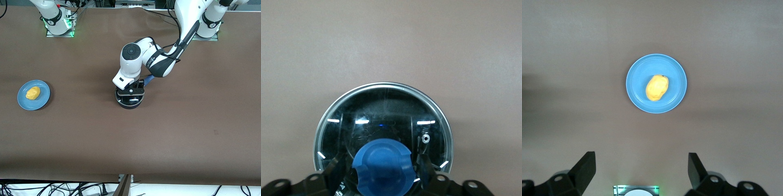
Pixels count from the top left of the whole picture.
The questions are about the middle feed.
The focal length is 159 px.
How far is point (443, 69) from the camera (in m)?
0.272
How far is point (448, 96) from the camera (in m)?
0.276
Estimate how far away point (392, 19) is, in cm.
26.5
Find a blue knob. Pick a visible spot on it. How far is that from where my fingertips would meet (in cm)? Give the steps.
Where the fingertips would meet: pixel (382, 159), depth ≈ 16.4 cm
Blue knob: pixel (382, 163), depth ≈ 14.8 cm
Forward = object depth - fingertip depth = 14.8 - 16.4 = -1.6 cm
Right of the fingertips ≈ 0.0 cm
Down from the fingertips ≈ -0.2 cm
Total distance = sqrt(forward^2 + right^2 + down^2) = sqrt((-1.6)^2 + 0.0^2 + (-0.2)^2) = 1.6 cm
